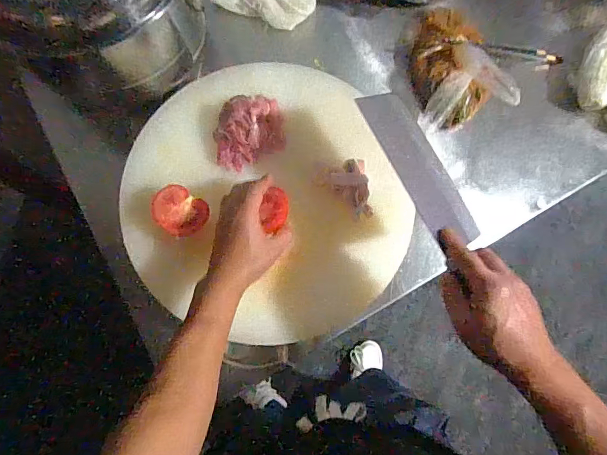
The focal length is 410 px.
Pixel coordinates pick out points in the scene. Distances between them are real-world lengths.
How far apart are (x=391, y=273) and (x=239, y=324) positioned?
21.7 centimetres

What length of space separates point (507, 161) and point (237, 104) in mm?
442

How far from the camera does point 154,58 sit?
0.589m

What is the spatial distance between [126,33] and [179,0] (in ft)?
0.365

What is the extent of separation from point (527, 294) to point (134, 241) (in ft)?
1.598

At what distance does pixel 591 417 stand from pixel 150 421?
0.370 metres

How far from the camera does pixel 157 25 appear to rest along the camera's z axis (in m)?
0.573

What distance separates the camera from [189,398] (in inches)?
14.79

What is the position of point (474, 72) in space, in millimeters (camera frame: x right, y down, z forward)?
(260, -235, 619)

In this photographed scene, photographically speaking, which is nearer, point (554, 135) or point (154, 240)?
point (154, 240)

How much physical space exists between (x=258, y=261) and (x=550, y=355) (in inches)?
11.99

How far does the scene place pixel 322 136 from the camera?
58.8cm

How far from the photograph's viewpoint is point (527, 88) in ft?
2.249

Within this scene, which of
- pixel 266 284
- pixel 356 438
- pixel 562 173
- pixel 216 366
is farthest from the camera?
pixel 562 173

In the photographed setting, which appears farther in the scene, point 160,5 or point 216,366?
point 160,5

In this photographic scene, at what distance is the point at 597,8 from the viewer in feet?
2.488

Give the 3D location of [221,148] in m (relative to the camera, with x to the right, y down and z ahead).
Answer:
(-0.117, -0.113, 0.578)

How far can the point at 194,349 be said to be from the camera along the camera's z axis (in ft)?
1.317

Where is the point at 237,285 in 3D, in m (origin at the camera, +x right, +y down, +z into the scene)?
(-0.073, 0.064, 0.454)

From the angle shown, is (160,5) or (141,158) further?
(141,158)

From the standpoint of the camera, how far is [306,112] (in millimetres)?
587

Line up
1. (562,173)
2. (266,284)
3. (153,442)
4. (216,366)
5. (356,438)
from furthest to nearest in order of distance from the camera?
1. (562,173)
2. (266,284)
3. (356,438)
4. (216,366)
5. (153,442)

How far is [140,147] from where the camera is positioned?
58.9cm
